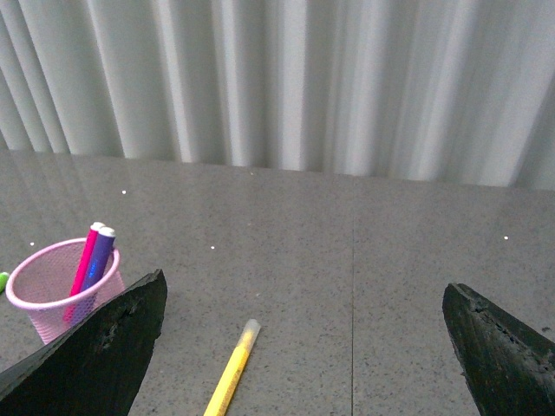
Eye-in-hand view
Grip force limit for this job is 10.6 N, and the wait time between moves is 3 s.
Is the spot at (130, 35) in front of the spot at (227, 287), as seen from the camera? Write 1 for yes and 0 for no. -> 0
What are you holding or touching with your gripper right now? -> My gripper is open and isn't holding or touching anything.
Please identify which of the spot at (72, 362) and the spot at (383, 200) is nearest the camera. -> The spot at (72, 362) is in front.
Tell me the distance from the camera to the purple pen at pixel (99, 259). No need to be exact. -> Around 30 centimeters.
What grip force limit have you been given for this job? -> My grip force limit for this job is 10.6 N.
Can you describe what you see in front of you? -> I see a gray speckled surface with a pink cup holding pink and purple pens on the left, a yellow marker lying nearby, part of a green object at the left edge, and a pale curtain behind, with my dark gripper fingers in the foreground.
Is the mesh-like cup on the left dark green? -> No, it's light pink.
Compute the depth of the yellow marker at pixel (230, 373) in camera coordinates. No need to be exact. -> 31 centimeters.
